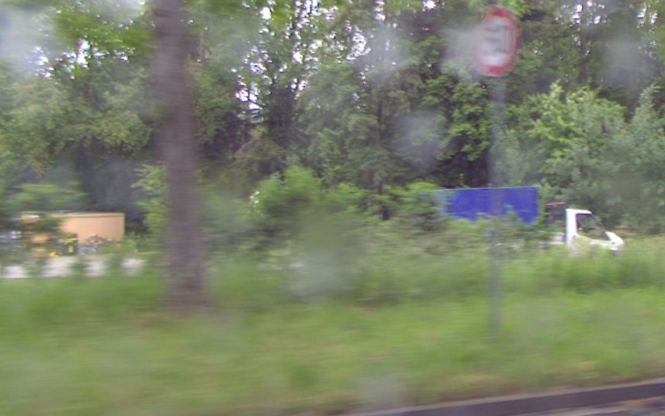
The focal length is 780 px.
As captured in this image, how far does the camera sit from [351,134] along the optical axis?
41145 mm

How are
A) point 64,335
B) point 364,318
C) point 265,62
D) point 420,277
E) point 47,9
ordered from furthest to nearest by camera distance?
point 265,62
point 47,9
point 420,277
point 364,318
point 64,335

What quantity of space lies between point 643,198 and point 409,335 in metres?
28.9

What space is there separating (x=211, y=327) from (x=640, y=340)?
3.85 meters

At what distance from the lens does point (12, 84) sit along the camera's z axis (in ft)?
168

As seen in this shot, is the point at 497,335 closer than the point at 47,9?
Yes

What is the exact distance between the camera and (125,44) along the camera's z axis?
1231 centimetres

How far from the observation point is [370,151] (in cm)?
4061

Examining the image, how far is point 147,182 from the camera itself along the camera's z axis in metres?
50.8

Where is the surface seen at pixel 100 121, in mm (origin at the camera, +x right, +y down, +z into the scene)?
(-14776, -5365, 52492)

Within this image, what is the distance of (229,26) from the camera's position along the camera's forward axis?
494 inches

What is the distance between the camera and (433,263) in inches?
405

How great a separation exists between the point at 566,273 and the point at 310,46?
3829 cm

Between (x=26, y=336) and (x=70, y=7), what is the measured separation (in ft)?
20.7

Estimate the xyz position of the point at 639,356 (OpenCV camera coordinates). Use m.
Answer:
(2.68, 1.25, 6.58)

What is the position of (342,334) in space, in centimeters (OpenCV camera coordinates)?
(11, 109, 704)

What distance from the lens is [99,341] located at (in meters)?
6.36

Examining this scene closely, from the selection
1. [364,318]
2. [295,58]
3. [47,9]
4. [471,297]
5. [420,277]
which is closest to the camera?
[364,318]

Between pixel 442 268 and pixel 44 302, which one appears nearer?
pixel 44 302

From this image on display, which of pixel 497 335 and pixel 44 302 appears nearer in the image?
pixel 497 335

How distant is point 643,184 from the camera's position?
31670 millimetres

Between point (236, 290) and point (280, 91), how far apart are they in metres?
45.5

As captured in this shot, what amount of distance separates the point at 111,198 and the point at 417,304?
195ft
